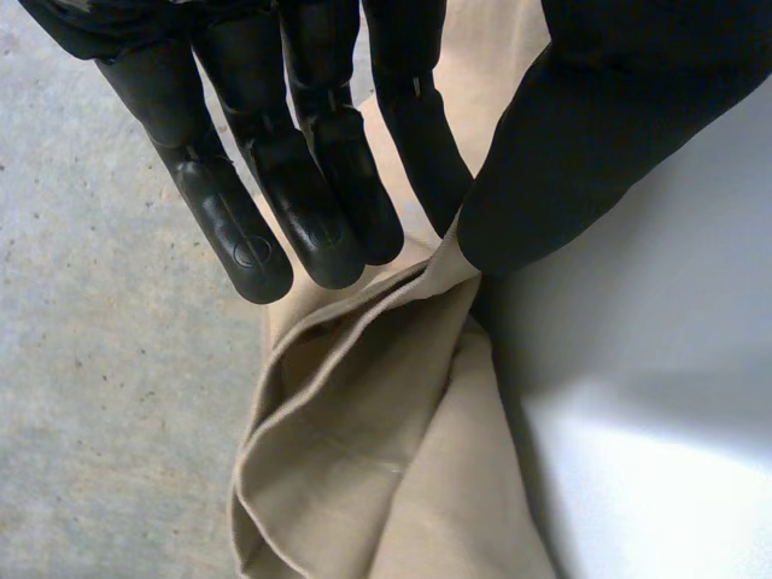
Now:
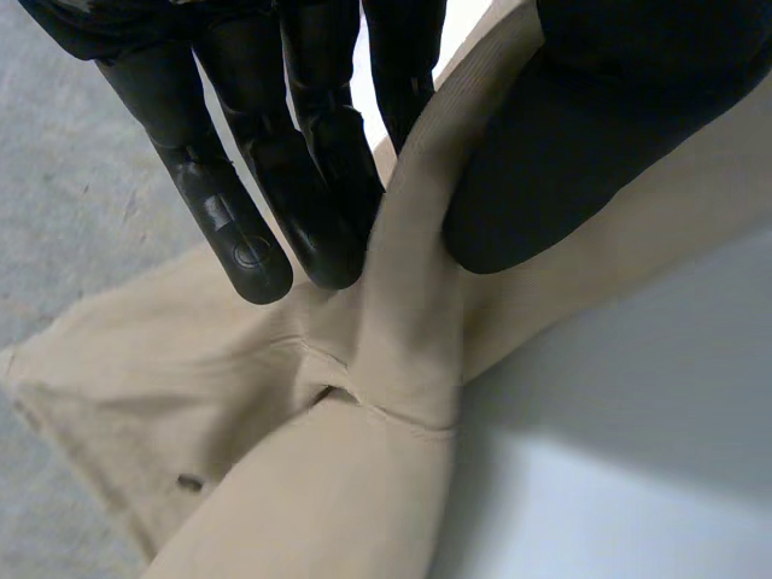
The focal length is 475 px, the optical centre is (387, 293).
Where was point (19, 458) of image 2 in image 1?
[222, 405]
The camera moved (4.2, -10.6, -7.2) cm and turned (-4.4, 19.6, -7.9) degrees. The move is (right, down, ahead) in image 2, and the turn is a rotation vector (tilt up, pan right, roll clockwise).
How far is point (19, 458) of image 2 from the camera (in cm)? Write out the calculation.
Match in image 1: (222, 405)
Lens distortion: small
Without the rotation = (222, 405) rotated by (4.4, -19.6, 7.9) degrees = (-5, 346)
Shift in y = 346 - 458 = -112 px
Pixels from centre = 346 - 293 = 53 px
Depth = (focal length * move down - pixels from centre * move ahead) / shift = (475 * (-10.6) - 53 * (-7.2)) / (-112) = (-5035 - (-381.6)) / (-112) = -4653.4 / (-112) = 41.5 cm
